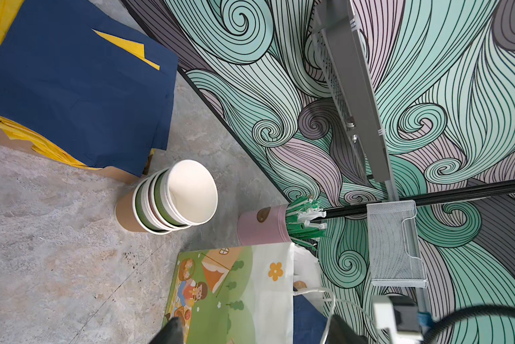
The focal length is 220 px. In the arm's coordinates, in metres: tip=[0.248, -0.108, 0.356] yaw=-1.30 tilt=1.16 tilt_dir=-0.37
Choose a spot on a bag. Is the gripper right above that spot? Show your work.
Bag: at (239, 303)
Going straight down, the gripper lands at: (30, 301)
Error right in the picture ≈ 0.204 m
Error up in the picture ≈ -0.007 m
Picture right, in the arm's axes = (cos(yaw), sin(yaw)) = (cos(-1.30), sin(-1.30)) = (0.267, -0.964)
Picture up, in the arm's axes = (-sin(yaw), cos(yaw)) = (0.964, 0.267)
Move = error right × picture right + error up × picture up = 0.204 × (0.267, -0.964) + (-0.007) × (0.964, 0.267) = (0.048, -0.199) m
Goal = tip + move = (0.248, -0.108) + (0.048, -0.199) = (0.296, -0.307) m
Length of the move = √(0.048² + (-0.199)²) = 0.205 m
Lined up (within 0.02 m)? 0.205 ≥ 0.02, so no
